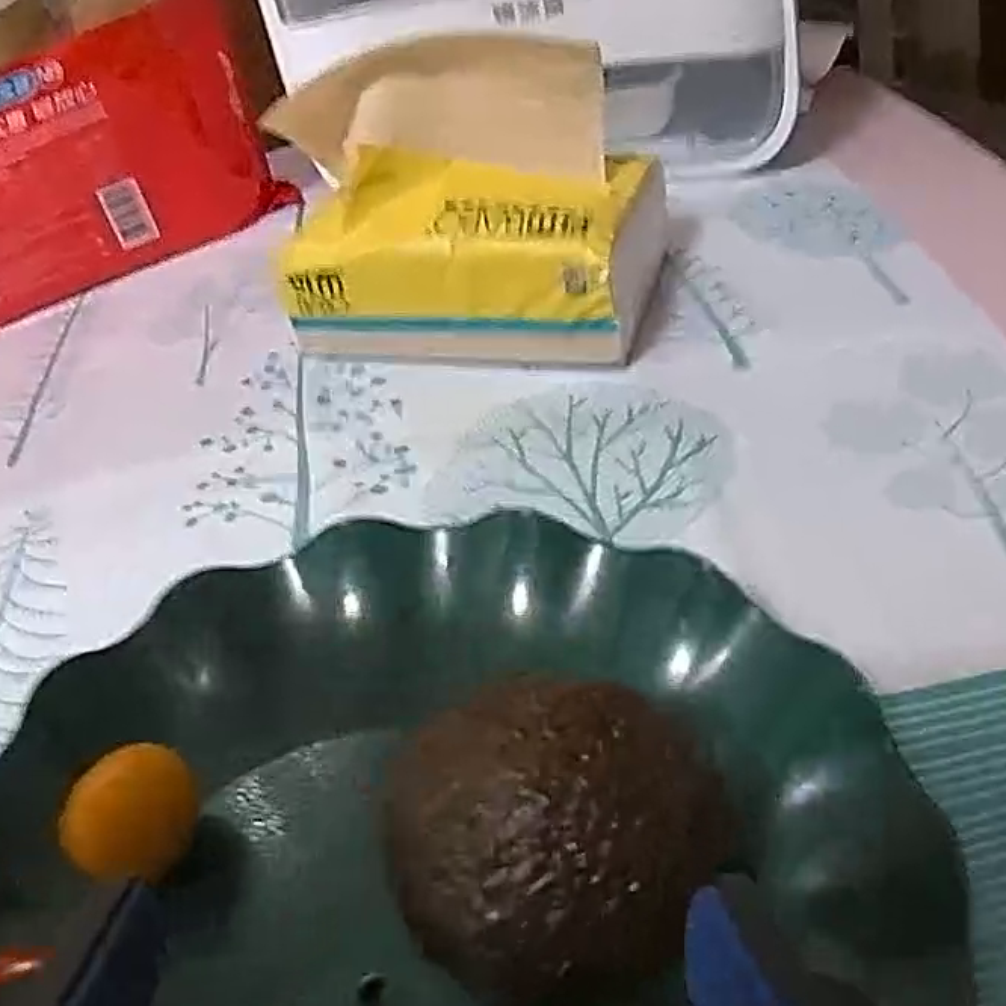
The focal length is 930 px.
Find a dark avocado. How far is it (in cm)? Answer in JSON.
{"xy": [556, 820], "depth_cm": 14.2}
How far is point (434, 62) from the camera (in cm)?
28.3
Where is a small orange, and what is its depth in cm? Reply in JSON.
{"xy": [129, 814], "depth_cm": 20.1}
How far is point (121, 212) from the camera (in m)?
0.44
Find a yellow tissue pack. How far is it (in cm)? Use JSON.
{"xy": [438, 248], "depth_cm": 30.3}
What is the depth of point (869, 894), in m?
0.16
